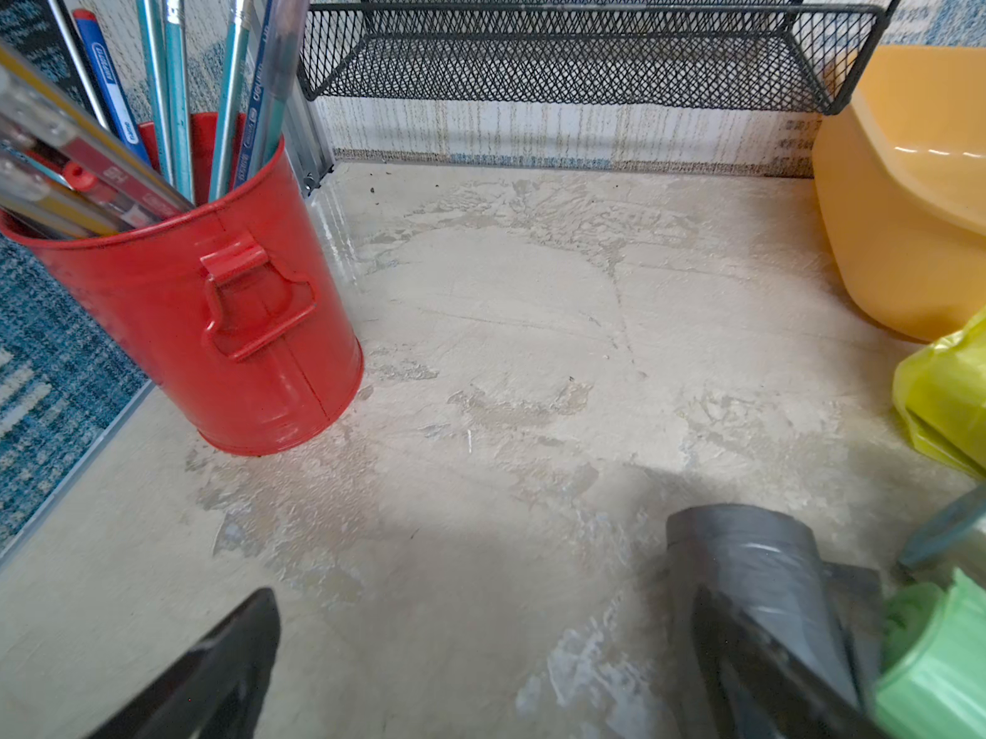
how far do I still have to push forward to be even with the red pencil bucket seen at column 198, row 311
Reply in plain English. 6.9cm ahead.
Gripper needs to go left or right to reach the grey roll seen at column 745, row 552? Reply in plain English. From what I can see, right.
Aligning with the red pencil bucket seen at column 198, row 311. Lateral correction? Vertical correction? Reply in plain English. Jog 9.5cm left and 4.0cm up.
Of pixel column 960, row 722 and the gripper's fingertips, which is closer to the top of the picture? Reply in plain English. The gripper's fingertips are closer to the top edge than pixel column 960, row 722.
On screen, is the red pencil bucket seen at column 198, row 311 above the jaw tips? Yes.
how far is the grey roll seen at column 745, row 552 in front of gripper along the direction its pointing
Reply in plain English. 2.5cm ahead.
